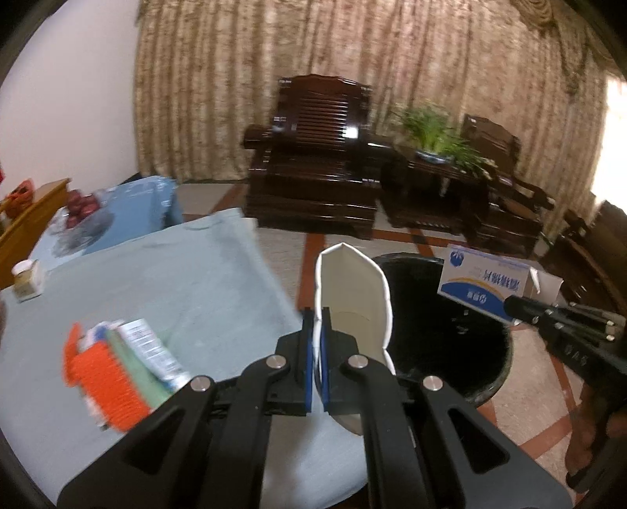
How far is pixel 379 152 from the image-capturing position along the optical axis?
1193mm

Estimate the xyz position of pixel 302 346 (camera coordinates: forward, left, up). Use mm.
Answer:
(89, 5, -35)

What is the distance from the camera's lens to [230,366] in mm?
289

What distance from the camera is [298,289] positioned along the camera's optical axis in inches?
43.59

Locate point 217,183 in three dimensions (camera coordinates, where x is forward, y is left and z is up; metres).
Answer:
(2.084, 0.935, 0.696)

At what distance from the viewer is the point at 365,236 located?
1.487m

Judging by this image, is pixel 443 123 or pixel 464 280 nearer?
pixel 464 280

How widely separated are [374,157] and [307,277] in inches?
29.30

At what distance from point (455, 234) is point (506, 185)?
59.5 cm

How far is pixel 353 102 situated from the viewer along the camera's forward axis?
5.093 feet

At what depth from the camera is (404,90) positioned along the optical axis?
1.530 metres

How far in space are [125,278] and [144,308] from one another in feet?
0.356

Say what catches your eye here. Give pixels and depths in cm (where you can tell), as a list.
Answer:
- fruit bowl [80, 204]
- black bin [470, 341]: 40.9 cm
- tube [153, 352]: 24.7 cm
- light blue tablecloth [176, 290]: 38.1 cm
- squashed paper cup [355, 309]: 12.7 cm
- green plant [435, 133]: 137.3 cm

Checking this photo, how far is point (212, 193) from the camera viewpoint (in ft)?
6.225

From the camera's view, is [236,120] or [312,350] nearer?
[312,350]

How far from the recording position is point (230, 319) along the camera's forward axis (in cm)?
35.0

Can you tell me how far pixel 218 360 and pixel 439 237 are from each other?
5.677ft

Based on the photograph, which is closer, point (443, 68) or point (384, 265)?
point (384, 265)
